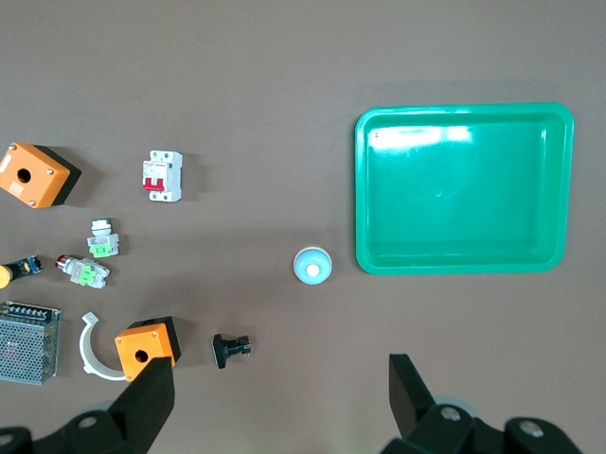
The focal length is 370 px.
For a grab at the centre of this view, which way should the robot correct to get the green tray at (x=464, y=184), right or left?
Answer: right
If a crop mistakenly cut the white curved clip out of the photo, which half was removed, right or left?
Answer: left
